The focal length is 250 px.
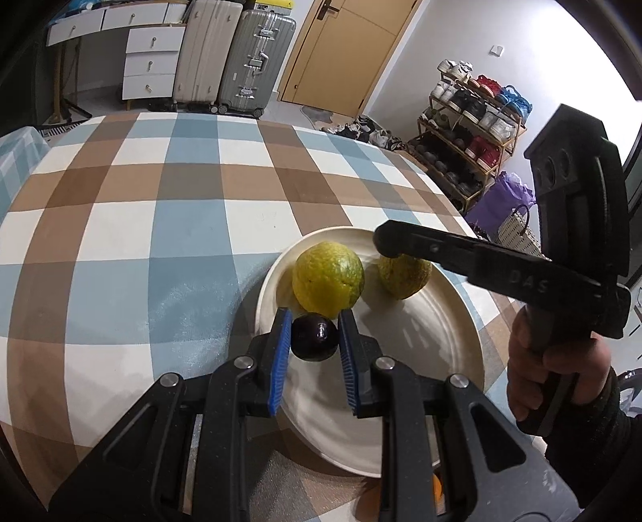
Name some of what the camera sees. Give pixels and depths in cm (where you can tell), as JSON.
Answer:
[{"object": "rougher yellow fruit", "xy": [405, 276], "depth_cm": 21.2}, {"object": "cream plate", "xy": [423, 341], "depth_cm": 21.6}, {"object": "yellow-green citrus fruit", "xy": [327, 278], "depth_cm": 16.5}, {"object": "dark purple round fruit", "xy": [314, 337], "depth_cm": 11.4}, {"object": "orange fruit", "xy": [437, 488]}]

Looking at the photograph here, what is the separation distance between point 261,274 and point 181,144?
0.233 metres

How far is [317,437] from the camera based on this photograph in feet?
0.425

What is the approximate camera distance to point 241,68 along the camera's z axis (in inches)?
51.32

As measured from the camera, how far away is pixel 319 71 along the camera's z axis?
2001mm

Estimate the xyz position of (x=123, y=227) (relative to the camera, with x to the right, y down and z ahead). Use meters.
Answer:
(-0.177, -0.023, 0.177)

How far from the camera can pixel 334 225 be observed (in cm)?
29.1

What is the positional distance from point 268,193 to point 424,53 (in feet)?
8.907

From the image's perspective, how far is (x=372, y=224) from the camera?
0.322 metres

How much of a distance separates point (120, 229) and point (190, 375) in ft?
0.478

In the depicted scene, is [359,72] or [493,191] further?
[359,72]

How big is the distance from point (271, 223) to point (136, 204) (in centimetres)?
14.7

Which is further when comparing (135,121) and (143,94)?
(143,94)

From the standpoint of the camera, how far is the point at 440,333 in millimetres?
228

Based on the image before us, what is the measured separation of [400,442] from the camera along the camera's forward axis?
44 mm

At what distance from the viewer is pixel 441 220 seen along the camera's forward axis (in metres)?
0.426

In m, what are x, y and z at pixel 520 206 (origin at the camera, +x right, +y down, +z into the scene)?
(1.040, -0.233, 0.908)
